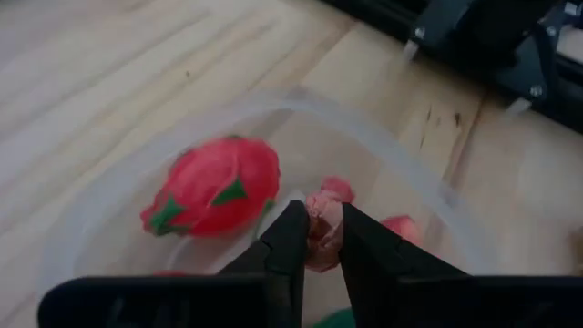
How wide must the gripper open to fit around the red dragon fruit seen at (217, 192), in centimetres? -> About 4.3 cm
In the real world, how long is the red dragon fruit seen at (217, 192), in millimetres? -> About 68 mm
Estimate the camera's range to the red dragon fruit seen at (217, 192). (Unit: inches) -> About 5.4 in
